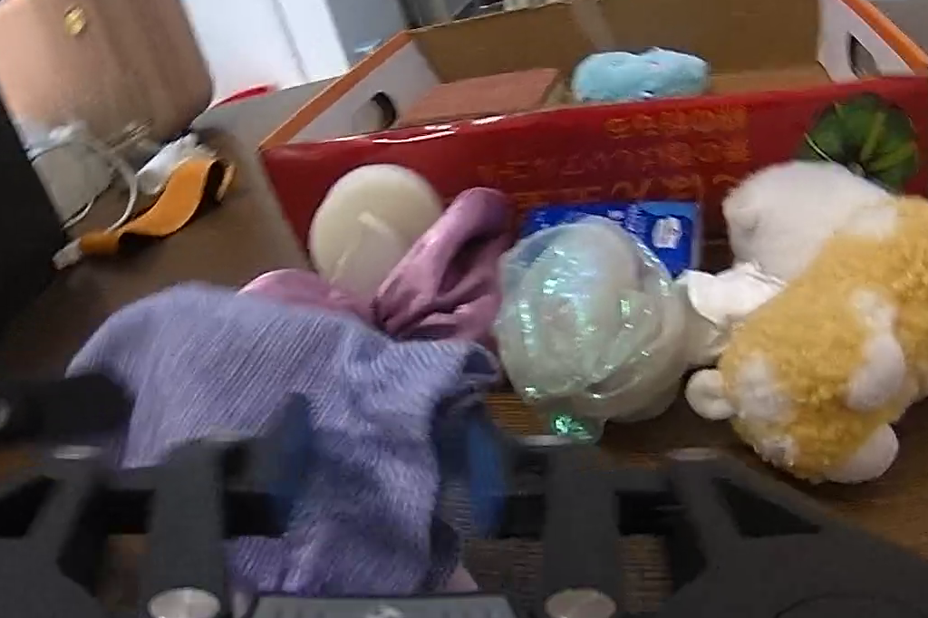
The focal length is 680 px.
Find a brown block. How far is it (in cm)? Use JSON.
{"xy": [493, 96], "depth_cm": 42.6}
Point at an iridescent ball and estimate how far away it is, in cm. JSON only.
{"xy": [575, 313], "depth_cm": 18.8}
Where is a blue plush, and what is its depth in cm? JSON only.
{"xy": [638, 73], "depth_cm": 38.1}
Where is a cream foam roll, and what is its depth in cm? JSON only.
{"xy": [375, 223], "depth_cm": 28.1}
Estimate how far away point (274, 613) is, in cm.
5.5
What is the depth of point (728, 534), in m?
0.069
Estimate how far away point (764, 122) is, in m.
0.239
